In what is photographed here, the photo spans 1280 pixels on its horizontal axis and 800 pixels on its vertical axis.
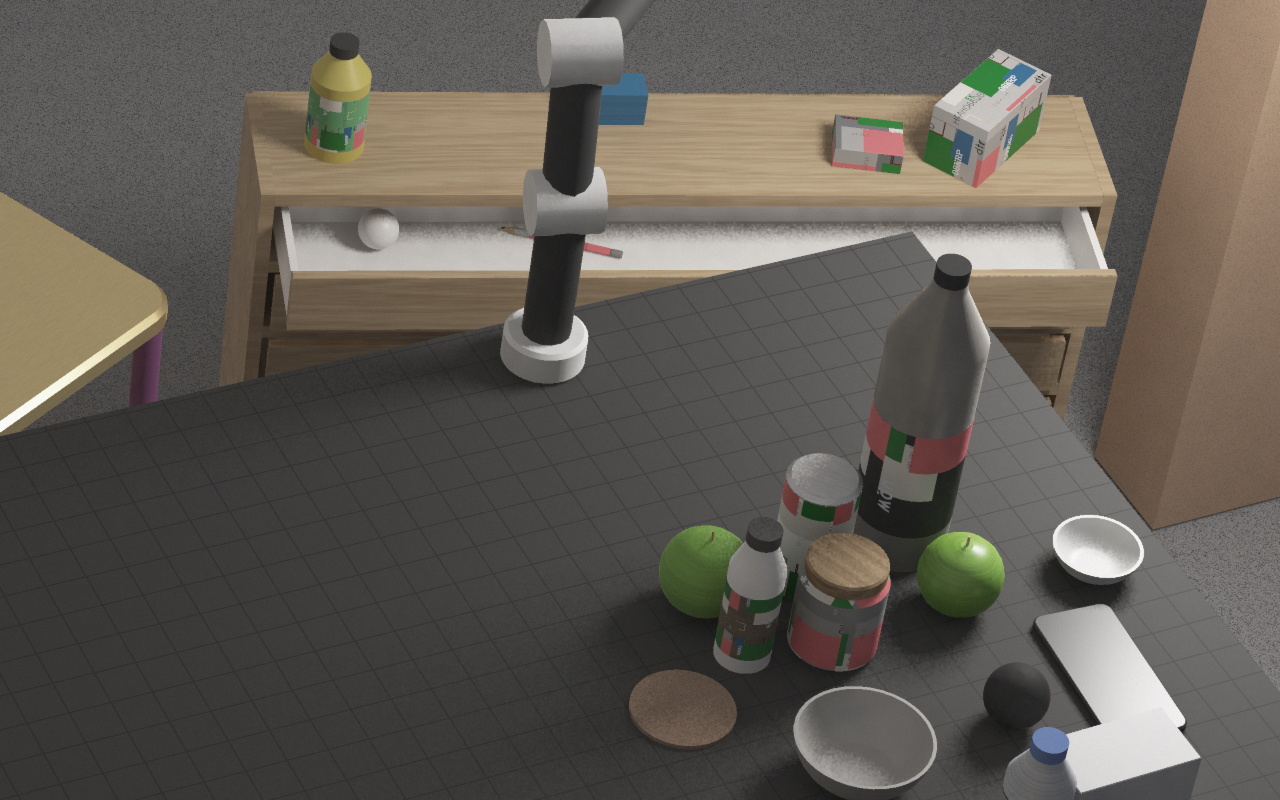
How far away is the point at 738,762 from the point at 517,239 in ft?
3.929

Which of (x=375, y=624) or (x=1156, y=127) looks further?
(x=1156, y=127)

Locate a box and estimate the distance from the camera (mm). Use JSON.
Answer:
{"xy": [1133, 760], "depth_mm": 4024}

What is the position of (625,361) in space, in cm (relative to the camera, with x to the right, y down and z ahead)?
(-1.3, -3.5, 443.0)

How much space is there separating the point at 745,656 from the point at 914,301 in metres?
0.331

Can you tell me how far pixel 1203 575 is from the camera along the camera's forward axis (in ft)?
17.834

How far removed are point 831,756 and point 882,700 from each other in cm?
6.4

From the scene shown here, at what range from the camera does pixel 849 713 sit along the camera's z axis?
160.90 inches

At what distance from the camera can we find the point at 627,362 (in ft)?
14.532

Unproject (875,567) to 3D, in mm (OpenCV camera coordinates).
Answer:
(198, 141, 4113)

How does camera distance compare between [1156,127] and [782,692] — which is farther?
[1156,127]

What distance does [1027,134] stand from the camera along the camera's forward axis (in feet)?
17.145

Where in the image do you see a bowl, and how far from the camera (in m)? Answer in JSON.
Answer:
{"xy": [1097, 549], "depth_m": 4.310}

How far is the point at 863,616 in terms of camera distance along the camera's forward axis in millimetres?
4110

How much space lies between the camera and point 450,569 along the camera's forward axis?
13.753 ft

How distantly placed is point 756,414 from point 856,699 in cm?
39.9

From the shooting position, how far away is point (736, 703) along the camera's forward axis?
4111 mm

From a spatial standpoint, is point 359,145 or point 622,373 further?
point 359,145

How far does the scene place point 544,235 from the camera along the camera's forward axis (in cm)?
429.6
